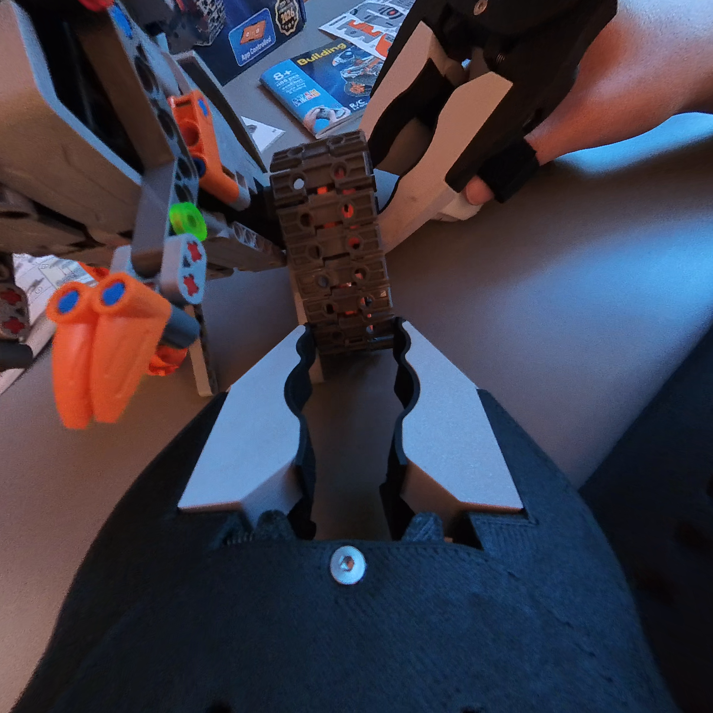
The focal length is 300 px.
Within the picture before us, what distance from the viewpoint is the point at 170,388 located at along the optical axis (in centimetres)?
18.0

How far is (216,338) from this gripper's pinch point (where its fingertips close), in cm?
9.5

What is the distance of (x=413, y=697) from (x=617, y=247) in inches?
8.68

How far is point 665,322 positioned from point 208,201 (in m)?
0.212

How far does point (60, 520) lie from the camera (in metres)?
0.159

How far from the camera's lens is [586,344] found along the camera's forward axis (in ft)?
0.500

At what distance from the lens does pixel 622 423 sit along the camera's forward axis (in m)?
0.136

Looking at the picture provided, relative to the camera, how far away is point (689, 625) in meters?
0.093

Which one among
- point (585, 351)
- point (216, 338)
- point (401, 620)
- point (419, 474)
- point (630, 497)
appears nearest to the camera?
point (401, 620)

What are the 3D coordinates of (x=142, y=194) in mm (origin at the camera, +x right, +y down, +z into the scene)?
(-49, -37, 69)

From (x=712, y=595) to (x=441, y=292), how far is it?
0.154 m

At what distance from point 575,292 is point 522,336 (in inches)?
1.59

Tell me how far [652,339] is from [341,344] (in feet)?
0.505

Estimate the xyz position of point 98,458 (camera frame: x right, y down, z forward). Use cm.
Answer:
(-14.7, 5.8, 17.0)

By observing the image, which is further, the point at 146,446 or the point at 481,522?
the point at 146,446

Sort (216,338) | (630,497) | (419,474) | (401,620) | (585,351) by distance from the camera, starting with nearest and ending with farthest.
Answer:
(401,620) < (419,474) < (630,497) < (585,351) < (216,338)

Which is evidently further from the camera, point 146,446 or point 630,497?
point 146,446

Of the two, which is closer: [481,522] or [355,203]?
[481,522]

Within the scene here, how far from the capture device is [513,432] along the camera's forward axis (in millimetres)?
79

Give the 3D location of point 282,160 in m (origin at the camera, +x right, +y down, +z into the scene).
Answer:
(-0.028, -0.073, 0.112)

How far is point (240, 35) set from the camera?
29.4cm

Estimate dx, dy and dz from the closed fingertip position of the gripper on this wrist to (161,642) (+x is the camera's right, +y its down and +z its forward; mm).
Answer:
(-27, 55, -111)

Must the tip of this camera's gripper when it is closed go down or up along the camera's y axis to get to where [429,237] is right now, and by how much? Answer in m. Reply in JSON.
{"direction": "up", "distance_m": 0.063}

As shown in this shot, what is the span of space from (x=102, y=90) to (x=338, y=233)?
72 millimetres

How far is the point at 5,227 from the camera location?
0.075m

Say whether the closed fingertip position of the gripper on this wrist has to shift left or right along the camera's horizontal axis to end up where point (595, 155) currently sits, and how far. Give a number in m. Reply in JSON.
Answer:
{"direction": "right", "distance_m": 0.163}

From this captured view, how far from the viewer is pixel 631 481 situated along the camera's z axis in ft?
0.377
